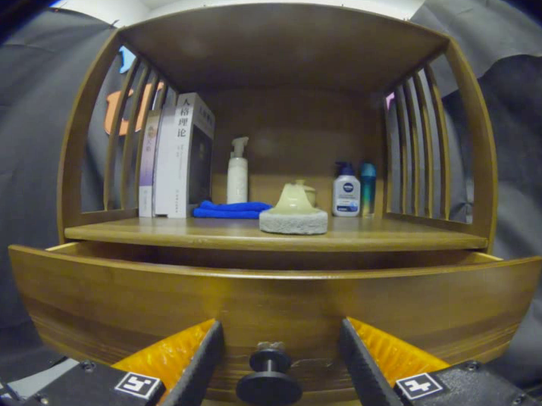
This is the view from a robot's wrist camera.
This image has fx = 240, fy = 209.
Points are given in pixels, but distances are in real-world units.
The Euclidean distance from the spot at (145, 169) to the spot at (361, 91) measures 54.5 centimeters.
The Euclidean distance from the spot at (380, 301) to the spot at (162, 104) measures 56.8 centimeters.
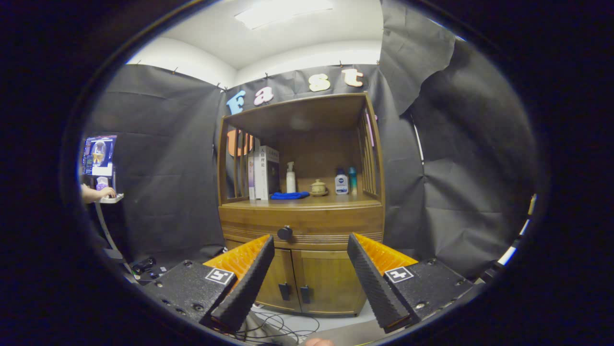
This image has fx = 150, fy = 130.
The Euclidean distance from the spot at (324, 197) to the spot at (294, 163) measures 27.6 centimeters.
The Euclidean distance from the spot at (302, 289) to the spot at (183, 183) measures 121.6 centimeters.
